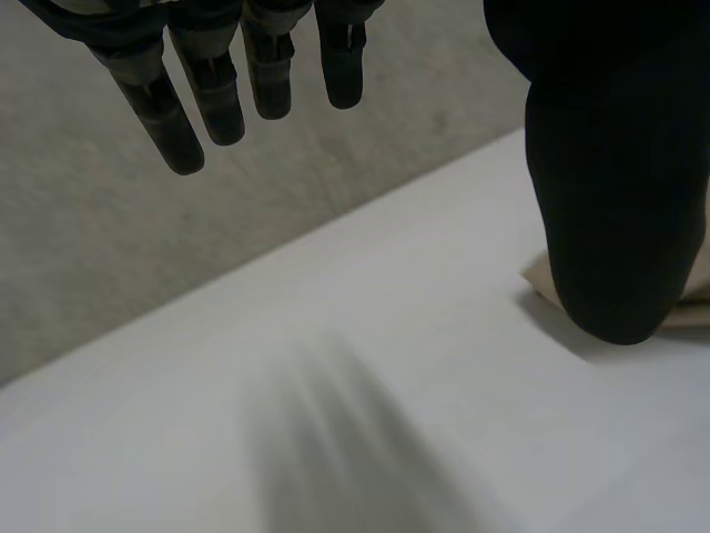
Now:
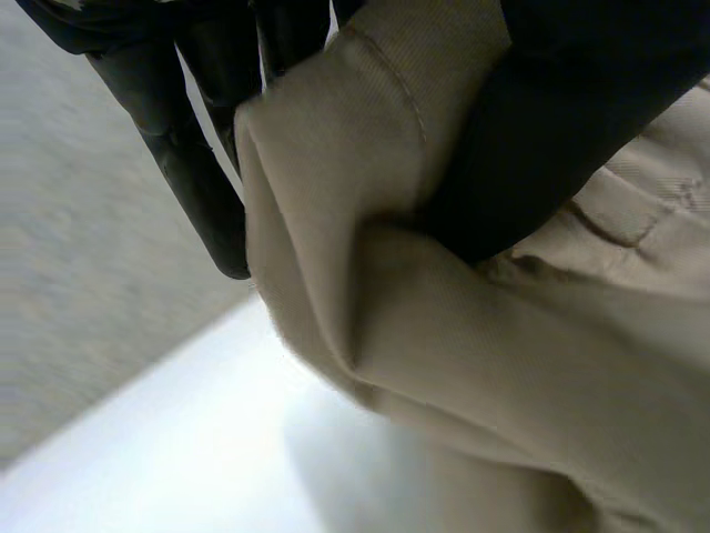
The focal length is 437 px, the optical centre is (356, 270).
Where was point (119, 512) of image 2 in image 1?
[170, 405]
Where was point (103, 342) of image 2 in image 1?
[155, 260]
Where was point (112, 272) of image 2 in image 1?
[172, 197]
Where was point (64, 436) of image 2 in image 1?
[112, 340]
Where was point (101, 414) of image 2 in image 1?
[146, 325]
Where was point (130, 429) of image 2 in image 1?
[176, 340]
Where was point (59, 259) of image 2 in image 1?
[127, 176]
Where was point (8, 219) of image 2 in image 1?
[88, 132]
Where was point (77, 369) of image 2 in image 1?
[129, 281]
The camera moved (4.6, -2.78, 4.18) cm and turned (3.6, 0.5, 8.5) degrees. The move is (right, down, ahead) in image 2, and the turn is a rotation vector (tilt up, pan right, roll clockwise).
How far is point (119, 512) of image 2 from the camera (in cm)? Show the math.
Same point in image 1: (170, 405)
Lens distortion: small
With the camera's turn undone = (170, 405) rotated by (-3.6, -0.5, -8.5) degrees = (186, 463)
Disparity in x = 186 - 119 = 67 px
Pixels from centre = 186 - 356 = -170 px
Depth = (focal length * move right - pixels from centre * move ahead) / disparity = (437 * 4.6 - (-170) * 4.18) / 67 = (2010.2 - (-710.6)) / 67 = 2720.8 / 67 = 40.6 cm
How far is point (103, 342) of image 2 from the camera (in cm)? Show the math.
Same point in image 1: (155, 260)
Lens distortion: small
With the camera's turn undone = (155, 260) rotated by (-3.6, -0.5, -8.5) degrees = (153, 318)
Disparity in x = 153 - 103 = 50 px
Pixels from centre = 153 - 356 = -203 px
Depth = (focal length * move right - pixels from centre * move ahead) / disparity = (437 * 4.6 - (-203) * 4.18) / 50 = (2010.2 - (-848.54)) / 50 = 2858.74 / 50 = 57.2 cm
